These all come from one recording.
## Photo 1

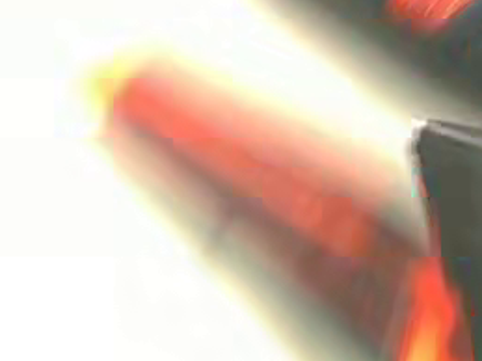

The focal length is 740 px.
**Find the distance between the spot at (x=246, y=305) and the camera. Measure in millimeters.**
153

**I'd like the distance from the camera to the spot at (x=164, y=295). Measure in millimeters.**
152

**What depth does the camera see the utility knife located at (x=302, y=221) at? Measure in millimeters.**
155

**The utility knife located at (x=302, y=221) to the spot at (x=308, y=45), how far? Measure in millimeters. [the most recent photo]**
57

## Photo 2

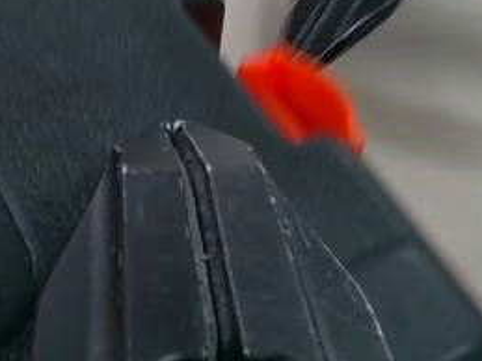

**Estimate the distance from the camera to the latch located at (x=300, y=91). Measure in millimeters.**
138

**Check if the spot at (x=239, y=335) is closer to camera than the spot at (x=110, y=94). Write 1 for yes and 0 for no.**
1

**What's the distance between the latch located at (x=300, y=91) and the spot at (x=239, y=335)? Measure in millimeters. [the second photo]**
82

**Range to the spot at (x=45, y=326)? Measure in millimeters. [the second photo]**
62

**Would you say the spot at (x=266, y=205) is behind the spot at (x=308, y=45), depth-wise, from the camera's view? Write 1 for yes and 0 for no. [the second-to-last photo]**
0

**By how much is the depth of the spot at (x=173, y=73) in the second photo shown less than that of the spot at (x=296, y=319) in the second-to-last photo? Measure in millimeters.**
30

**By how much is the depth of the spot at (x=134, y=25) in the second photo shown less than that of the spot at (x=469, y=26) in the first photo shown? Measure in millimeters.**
59

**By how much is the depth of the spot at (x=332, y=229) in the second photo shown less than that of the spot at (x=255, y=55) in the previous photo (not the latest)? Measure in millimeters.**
77

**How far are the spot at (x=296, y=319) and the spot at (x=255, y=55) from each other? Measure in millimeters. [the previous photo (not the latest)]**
69

